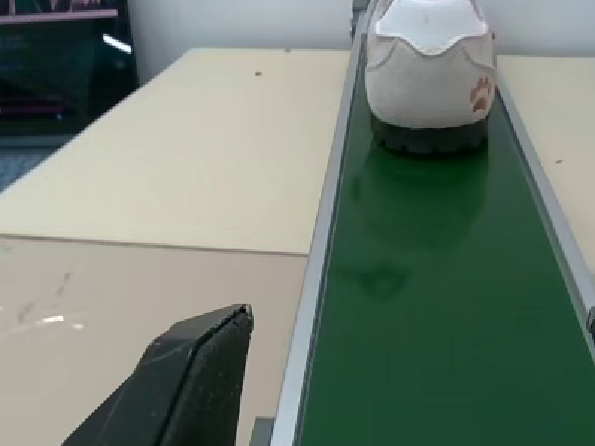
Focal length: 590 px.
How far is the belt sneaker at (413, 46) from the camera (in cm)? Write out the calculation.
Real size ≈ 5.5 cm
Opposite edges: (366, 46), (494, 46)
Apparent size = 494 - 366 = 128 px
Distance = focal length · real size / apparent size = 590 · 5.5 / 128 = 25.4 cm
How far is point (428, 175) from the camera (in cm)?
25.6
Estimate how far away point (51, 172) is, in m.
0.417
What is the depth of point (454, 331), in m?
0.174
